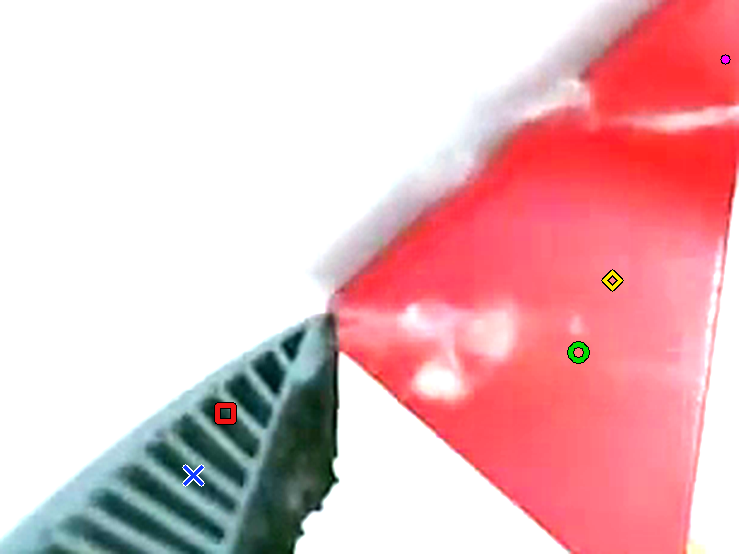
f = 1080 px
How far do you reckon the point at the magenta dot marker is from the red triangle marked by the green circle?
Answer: about 42 mm
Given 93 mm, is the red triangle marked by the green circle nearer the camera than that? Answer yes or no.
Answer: no
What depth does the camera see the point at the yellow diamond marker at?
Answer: about 141 mm
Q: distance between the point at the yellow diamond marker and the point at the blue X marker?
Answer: about 64 mm
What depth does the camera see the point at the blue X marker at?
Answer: about 101 mm
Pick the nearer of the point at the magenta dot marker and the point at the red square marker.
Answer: the point at the red square marker
